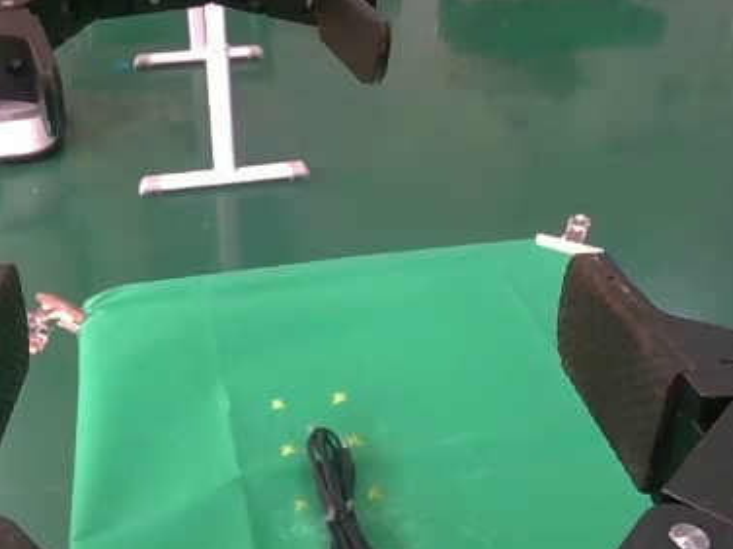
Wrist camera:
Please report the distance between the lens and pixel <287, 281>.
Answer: 0.97 m
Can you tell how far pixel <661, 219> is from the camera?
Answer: 1.21 m
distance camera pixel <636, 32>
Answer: 1.85 m
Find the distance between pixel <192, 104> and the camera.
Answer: 1.55 m
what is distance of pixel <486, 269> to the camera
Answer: 1.01 m
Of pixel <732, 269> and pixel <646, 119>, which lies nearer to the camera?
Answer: Pixel <732, 269>
